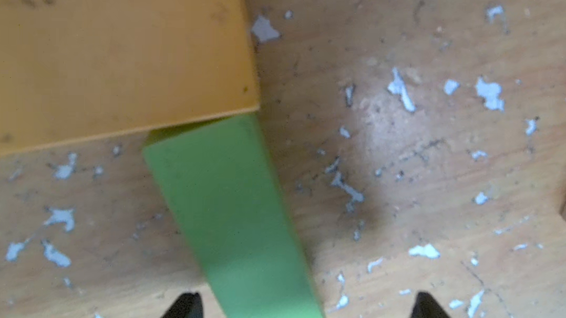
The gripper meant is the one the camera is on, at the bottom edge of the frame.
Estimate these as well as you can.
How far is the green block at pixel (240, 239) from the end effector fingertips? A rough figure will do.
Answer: 28 millimetres
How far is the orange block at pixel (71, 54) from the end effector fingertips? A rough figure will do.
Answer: 79 millimetres
